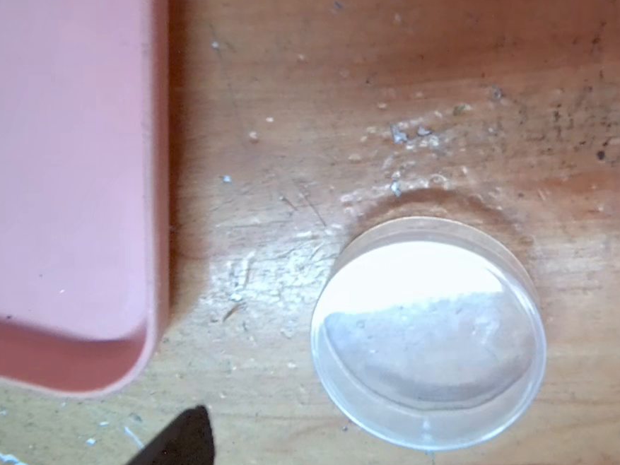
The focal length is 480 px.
Depth estimate for the spot at column 405, row 137, please.
about 11.7cm
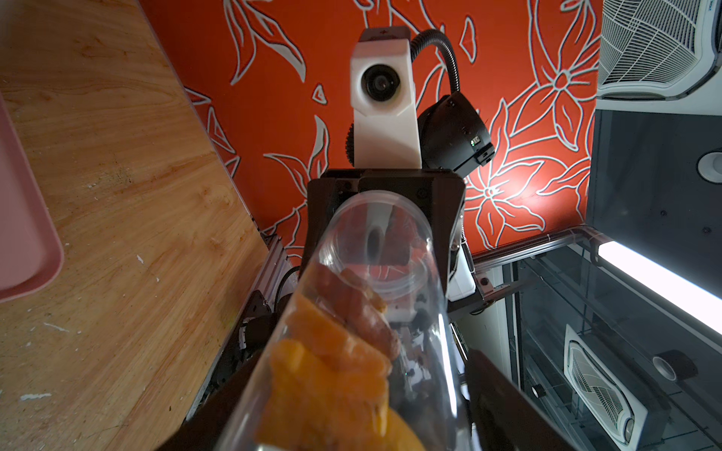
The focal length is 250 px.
Depth estimate for the spot at column 263, row 98, please.
about 60.8cm
